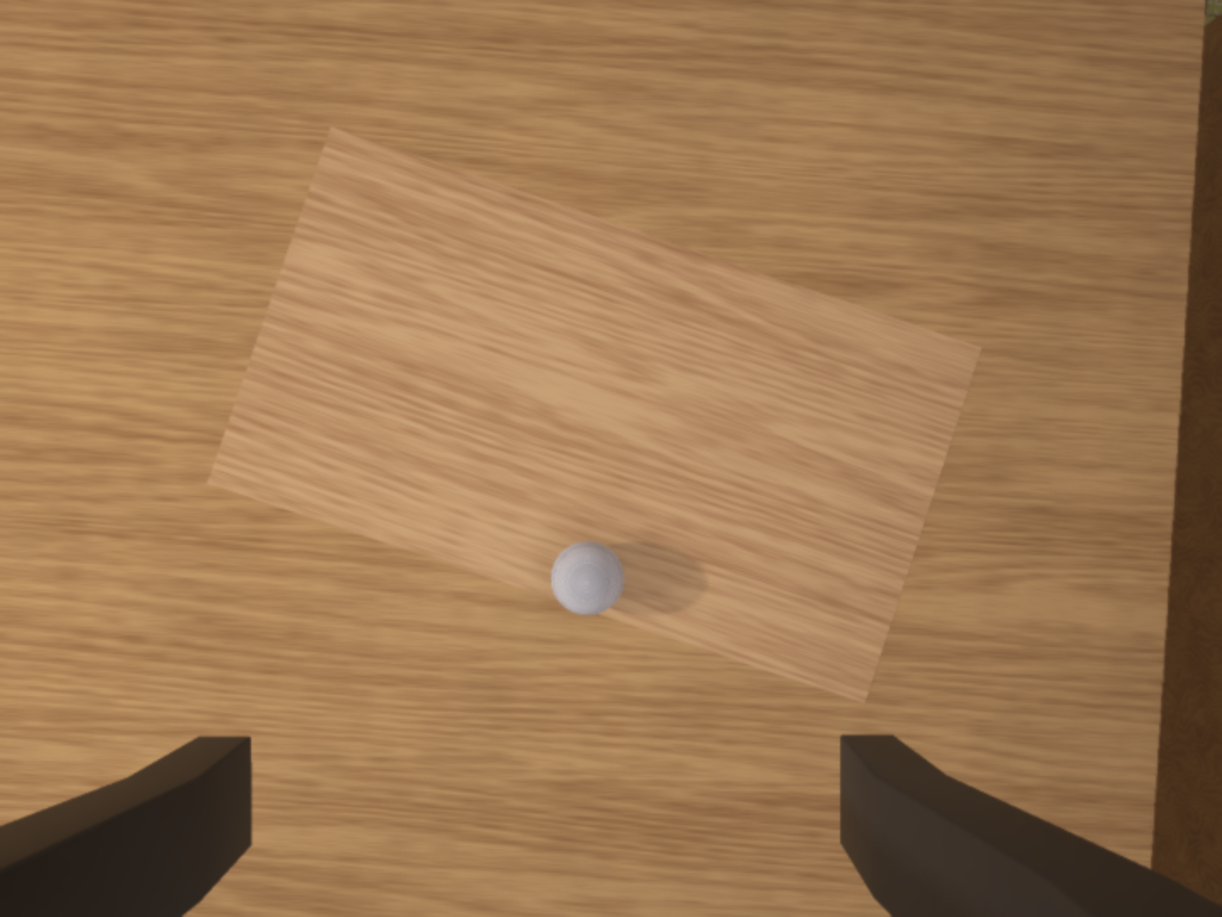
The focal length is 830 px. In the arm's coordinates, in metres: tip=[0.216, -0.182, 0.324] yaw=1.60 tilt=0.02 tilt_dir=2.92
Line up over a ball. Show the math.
Ball: pixel (588, 578)
Where the gripper would land: (582, 576)
Error right in the picture ~ 0.003 m
Error up in the picture ~ -0.001 m
Picture right, in the arm's axes = (cos(yaw), sin(yaw)) = (cos(1.60), sin(1.60)) = (-0.029, 1.000)
Picture up, in the arm's axes = (-sin(yaw), cos(yaw)) = (-1.000, -0.029)
Move = error right * picture right + error up * picture up = 0.003 * (-0.029, 1.000) + (-0.001) * (-1.000, -0.029) = (0.001, 0.003) m
Target = tip + move = (0.216, -0.182) + (0.001, 0.003) = (0.217, -0.179) m
Length of the move = sqrt(0.001**2 + 0.003**2) = 0.003 m
Lined up before the move (within 0.02 m)? 0.003 < 0.02, so yes
